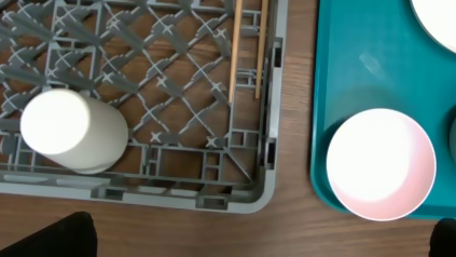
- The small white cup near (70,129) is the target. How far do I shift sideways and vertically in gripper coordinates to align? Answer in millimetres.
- Go 161 mm to the left and 71 mm down.
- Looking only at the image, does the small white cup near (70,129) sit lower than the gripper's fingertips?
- No.
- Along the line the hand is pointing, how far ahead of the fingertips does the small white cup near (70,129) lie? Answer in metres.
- Roughly 0.180 m.
